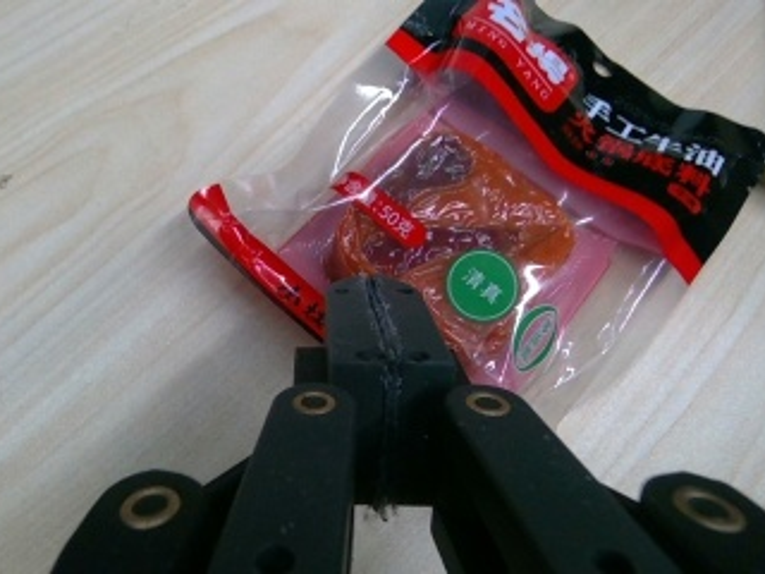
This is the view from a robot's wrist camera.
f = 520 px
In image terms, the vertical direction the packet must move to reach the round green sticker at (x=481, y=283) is down.
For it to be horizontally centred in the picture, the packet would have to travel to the left.
